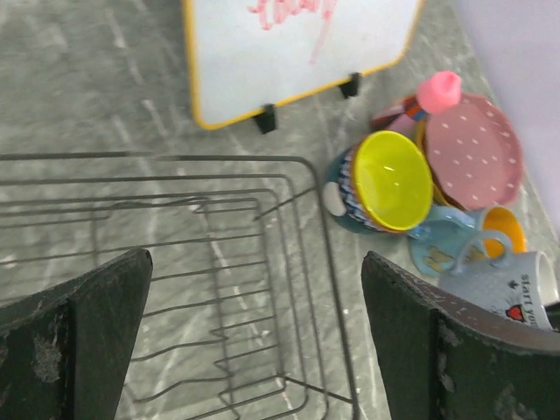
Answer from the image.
Q1. Who is nearer to the camera, the surface at column 281, row 350 or the surface at column 93, row 286?
A1. surface at column 93, row 286

Q2. What distance separates the surface at column 136, row 137 from the camera in inches? Number only.
A2. 15.6

Q3. Which is at less depth: the surface at column 536, row 89 or the surface at column 10, row 327?
A3. surface at column 10, row 327

Q4. Tell me the distance between the camera and the surface at column 214, row 278. (in inches) Number only.
A4. 16.0

Q5. how far away is the surface at column 437, row 28 from the camera in this shot
(in inches) Number only.
A5. 26.3

Q6. How far is the surface at column 281, row 350 to the surface at column 93, row 286 in inches? Number only.
A6. 14.0

